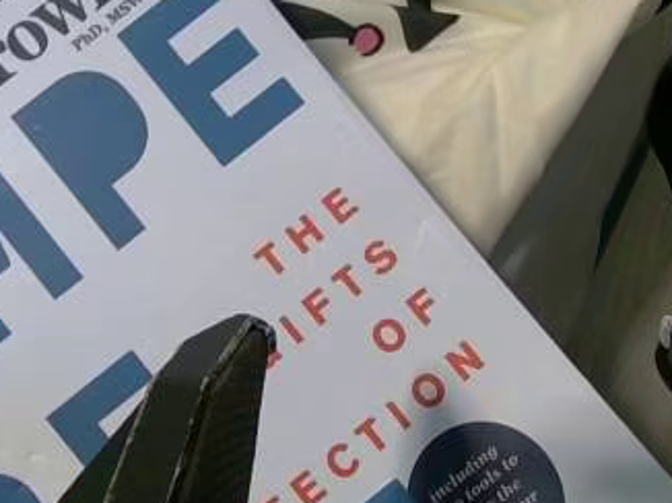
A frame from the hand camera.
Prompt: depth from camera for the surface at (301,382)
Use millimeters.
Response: Roughly 204 mm from the viewpoint.

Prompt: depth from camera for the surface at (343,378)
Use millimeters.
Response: Roughly 203 mm from the viewpoint.

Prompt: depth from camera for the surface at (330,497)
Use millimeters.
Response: Roughly 202 mm from the viewpoint.

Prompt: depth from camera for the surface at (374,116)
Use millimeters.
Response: Roughly 254 mm from the viewpoint.

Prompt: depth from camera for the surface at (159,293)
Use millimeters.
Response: Roughly 206 mm from the viewpoint.

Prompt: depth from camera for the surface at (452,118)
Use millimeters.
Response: Roughly 260 mm from the viewpoint.

